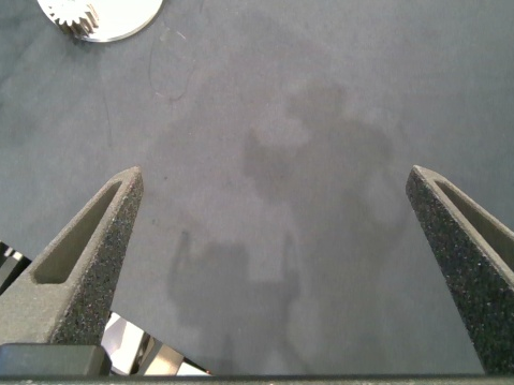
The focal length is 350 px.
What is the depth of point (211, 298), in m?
0.35
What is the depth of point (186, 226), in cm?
35.5
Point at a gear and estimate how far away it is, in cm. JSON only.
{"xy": [74, 17], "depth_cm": 35.2}
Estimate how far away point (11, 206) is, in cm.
34.8
